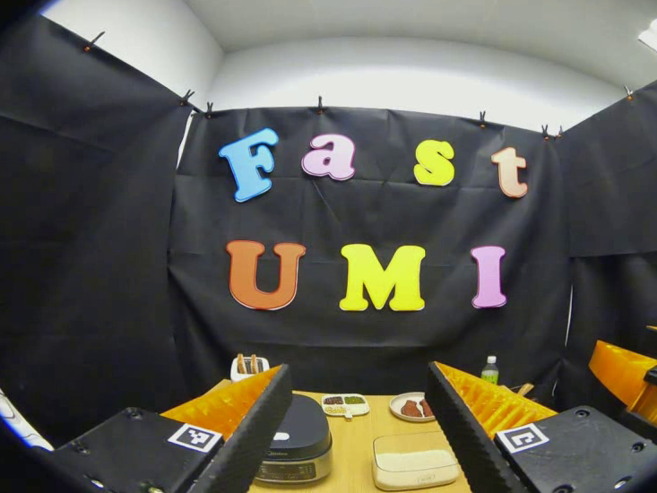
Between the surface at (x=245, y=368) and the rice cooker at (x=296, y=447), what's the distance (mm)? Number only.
440
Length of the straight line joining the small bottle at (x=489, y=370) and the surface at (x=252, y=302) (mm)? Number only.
866
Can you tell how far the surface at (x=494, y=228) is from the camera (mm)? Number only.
1010
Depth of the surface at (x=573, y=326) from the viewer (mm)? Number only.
793
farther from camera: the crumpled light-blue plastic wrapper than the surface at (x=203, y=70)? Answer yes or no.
not found
